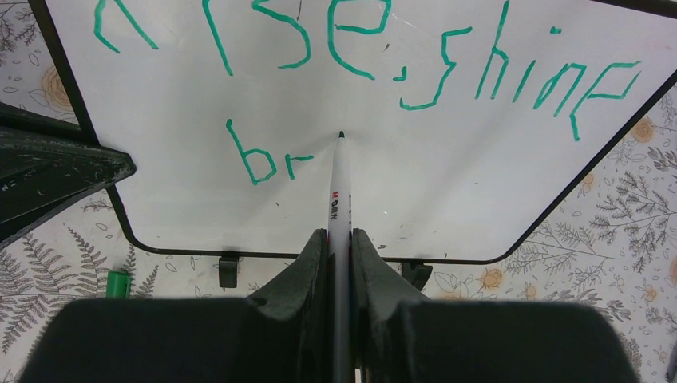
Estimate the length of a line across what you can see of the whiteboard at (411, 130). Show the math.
Real size ≈ 28.9 cm
Edge pixels: (95, 130), (618, 130)
Size in pixels = 618 − 95 = 523 px
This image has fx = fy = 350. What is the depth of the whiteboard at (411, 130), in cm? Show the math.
Distance from the camera = focal length × real size / size in pixels = 350 × 28.9 / 523 = 19.3 cm
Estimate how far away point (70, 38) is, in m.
0.139
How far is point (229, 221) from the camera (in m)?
0.231
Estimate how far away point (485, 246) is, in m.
0.282
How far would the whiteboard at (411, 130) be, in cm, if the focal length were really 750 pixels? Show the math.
Distance from the camera = focal length × real size / size in pixels = 750 × 28.9 / 523 = 41.4 cm
